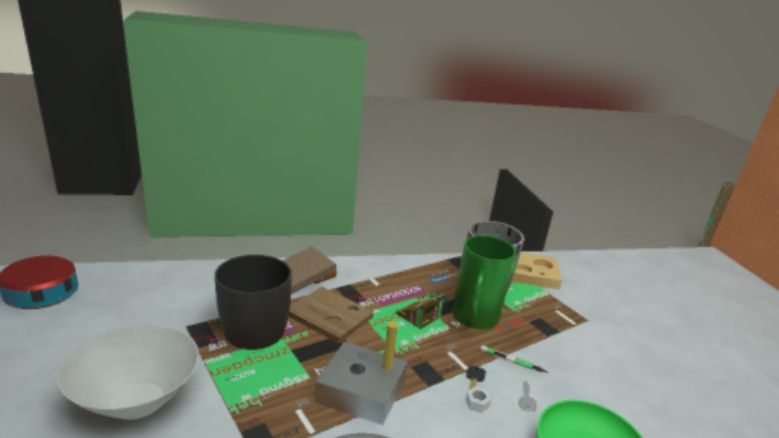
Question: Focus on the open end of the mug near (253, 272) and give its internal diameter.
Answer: 3 inches

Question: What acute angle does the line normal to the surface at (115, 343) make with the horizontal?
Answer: 32°

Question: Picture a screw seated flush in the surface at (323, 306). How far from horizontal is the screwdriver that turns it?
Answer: 90°

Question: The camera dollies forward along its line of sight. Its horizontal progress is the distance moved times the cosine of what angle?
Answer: 26°

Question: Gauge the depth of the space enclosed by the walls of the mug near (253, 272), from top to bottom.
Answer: 3 inches

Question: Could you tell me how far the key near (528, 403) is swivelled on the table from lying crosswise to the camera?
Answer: 80°

